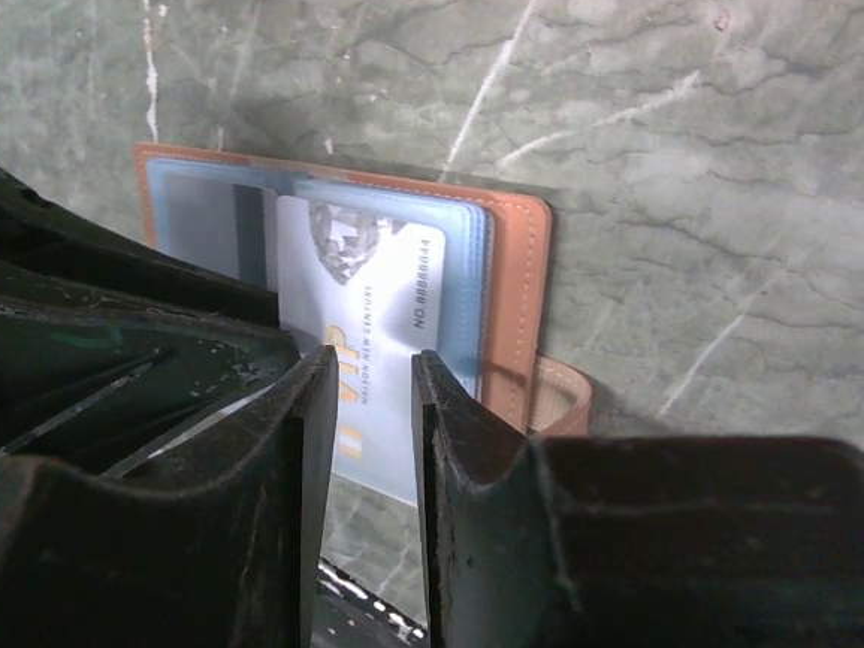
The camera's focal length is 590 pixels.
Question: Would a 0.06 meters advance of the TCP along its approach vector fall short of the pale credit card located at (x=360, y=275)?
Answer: no

